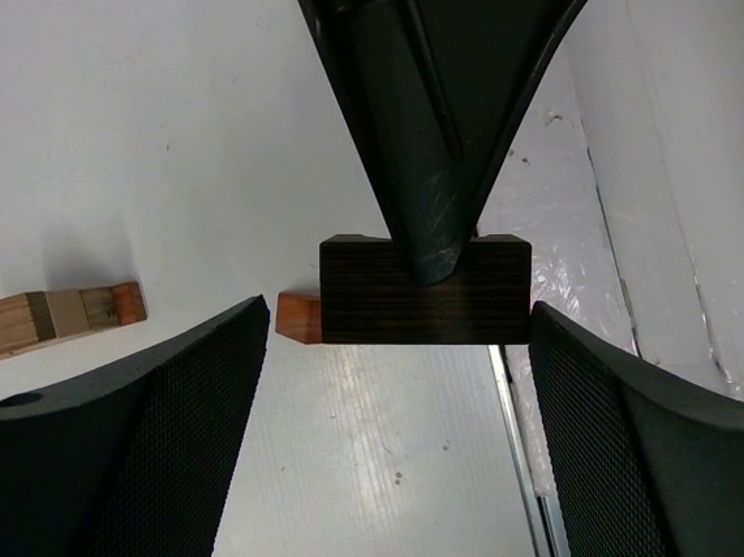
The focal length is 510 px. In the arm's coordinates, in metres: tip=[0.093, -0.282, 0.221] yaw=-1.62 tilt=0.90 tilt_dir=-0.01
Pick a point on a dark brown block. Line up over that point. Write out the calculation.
Dark brown block: pixel (374, 303)
Spot straight below the gripper: (394, 308)
Gap right in the image ~ -0.005 m
Gap up in the image ~ 0.002 m
Image right, in the arm's axes = (cos(yaw), sin(yaw)) = (cos(-1.62), sin(-1.62)) = (-0.049, -0.999)
Image up, in the arm's axes = (-sin(yaw), cos(yaw)) = (0.999, -0.049)
Move = gap right * image right + gap up * image up = -0.005 * (-0.049, -0.999) + 0.002 * (0.999, -0.049) = (0.002, 0.005) m
Goal = tip + move = (0.093, -0.282) + (0.002, 0.005) = (0.095, -0.277) m
Length of the move = sqrt(0.002**2 + 0.005**2) = 0.005 m
Lined up before moving (within 0.02 m)? 0.005 < 0.02, so yes
